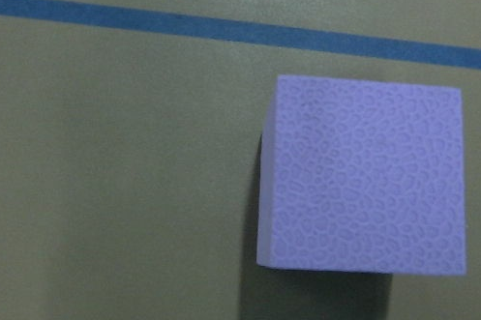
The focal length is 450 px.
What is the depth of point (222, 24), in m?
0.204
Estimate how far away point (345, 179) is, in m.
0.138
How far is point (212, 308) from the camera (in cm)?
18.8
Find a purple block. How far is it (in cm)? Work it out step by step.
Position in the image: (363, 155)
Edge pixels: (360, 270), (368, 81)
Size in the image = √((368 - 360)² + (270 - 81)²) = 189 px
Actual size ≈ 6.0 cm
Distance = focal length × actual size / size in the image = 450 × 6.0 / 189 = 14.3 cm
